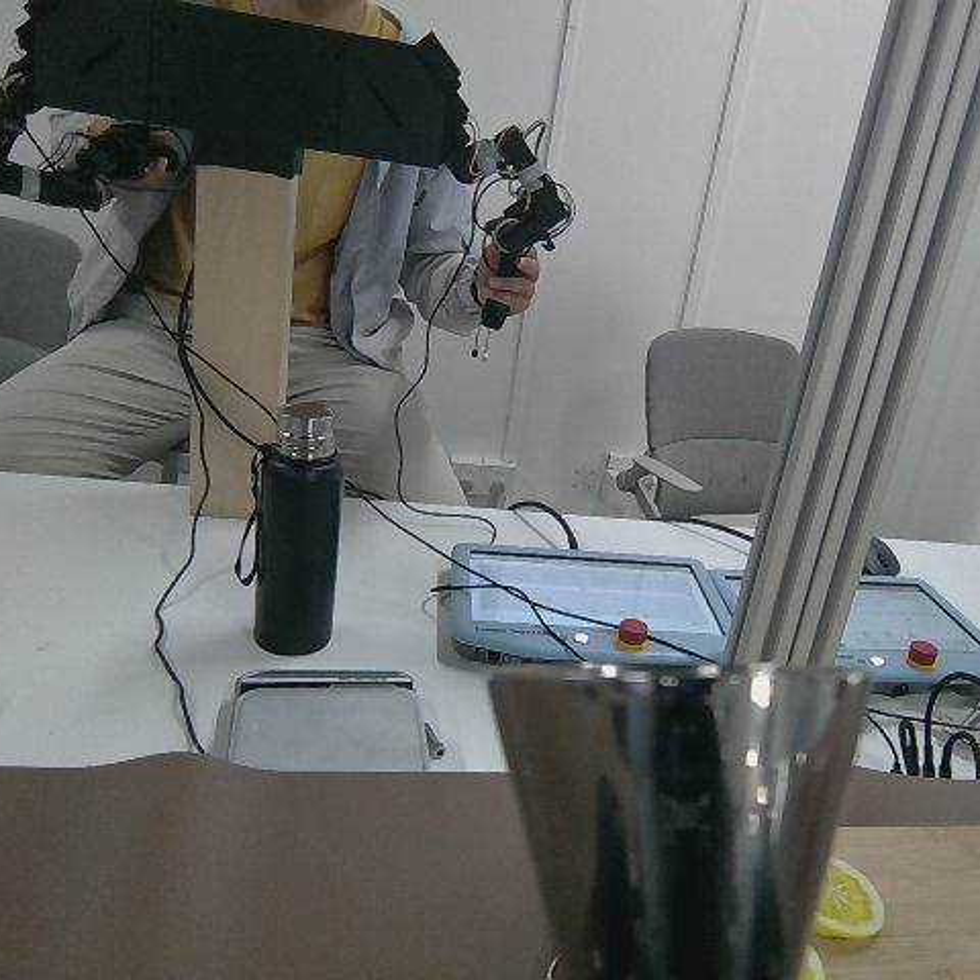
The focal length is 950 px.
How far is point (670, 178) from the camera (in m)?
2.394
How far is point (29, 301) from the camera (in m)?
2.010
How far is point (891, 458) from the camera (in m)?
0.545
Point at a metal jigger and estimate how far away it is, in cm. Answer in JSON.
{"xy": [680, 791], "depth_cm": 12.8}
